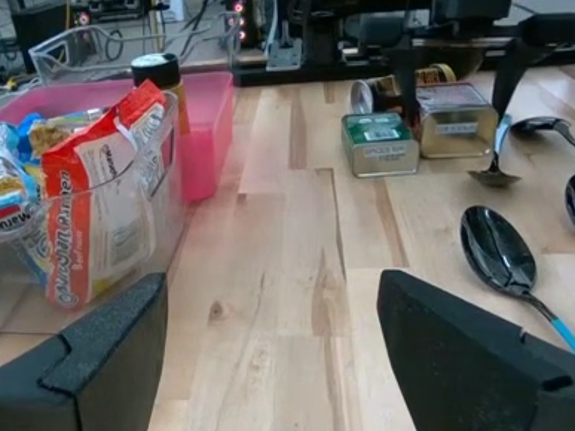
The hand-frame displacement from the fingertips to the black lid @ (x=155, y=67) is 81 mm left, 25 mm up and 365 mm forward.
Measured along the approach axis, the fingertips are short of the can @ (x=382, y=149) by 324 mm.
Aligning the TCP with the can @ (x=382, y=149) requires a shift to the right.
